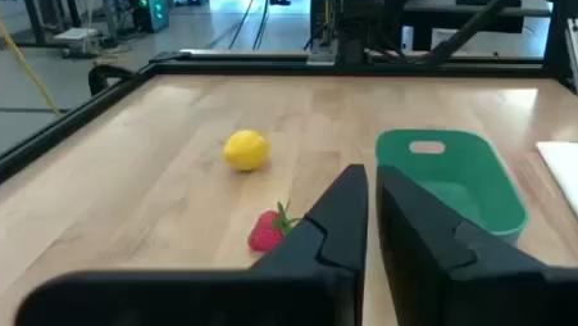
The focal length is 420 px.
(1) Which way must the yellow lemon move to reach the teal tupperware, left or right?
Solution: Right.
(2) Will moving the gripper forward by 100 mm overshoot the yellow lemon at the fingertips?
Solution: No.
